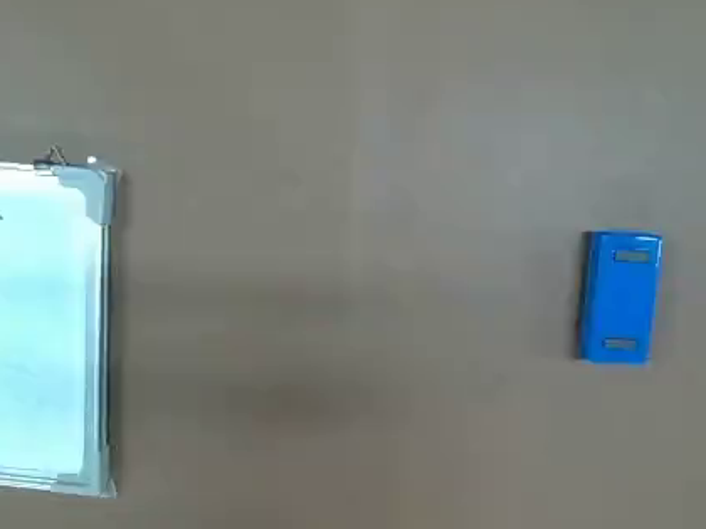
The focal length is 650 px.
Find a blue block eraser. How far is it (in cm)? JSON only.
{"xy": [624, 256], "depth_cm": 52.3}
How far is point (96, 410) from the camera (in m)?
0.582
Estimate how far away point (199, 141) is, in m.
0.554
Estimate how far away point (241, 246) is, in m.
0.567
